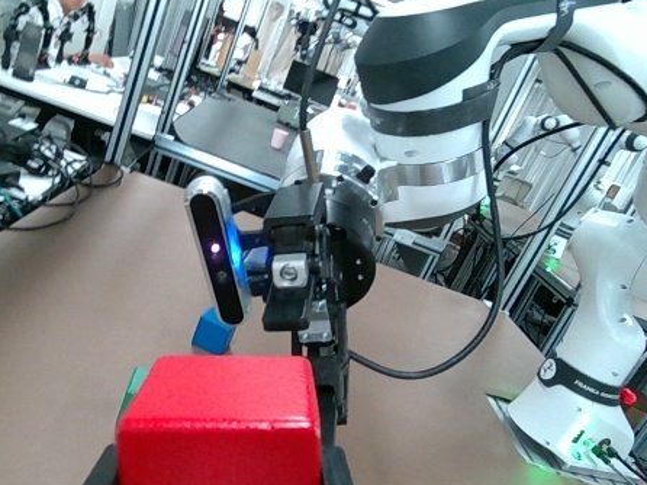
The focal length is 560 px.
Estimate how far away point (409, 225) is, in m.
0.490
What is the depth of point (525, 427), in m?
0.984
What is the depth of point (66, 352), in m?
0.740
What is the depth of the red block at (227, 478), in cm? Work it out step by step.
True span ≈ 4.6 cm
Opposite edges: (121, 478), (319, 478)
Span in the image = 319 - 121 = 198 px
Depth = focal length × true span / span in the image = 560 × 4.6 / 198 = 13.0 cm
